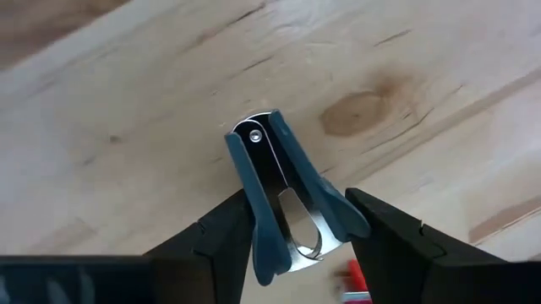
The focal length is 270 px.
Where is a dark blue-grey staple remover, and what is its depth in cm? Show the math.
Pixel: (275, 168)
Edges: (246, 118), (318, 261)
Size in the image = sqrt((318 - 246)^2 + (261 - 118)^2) = 160 px
Physical size ≈ 5.2 cm
Depth = focal length * physical size / size in the image = 270 * 5.2 / 160 = 8.8 cm
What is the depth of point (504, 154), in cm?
12.5
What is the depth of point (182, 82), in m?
0.083
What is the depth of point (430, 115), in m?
0.107
